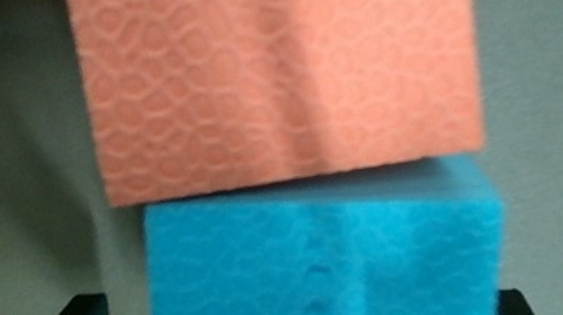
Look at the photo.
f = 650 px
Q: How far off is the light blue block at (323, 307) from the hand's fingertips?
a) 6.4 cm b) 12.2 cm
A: a) 6.4 cm
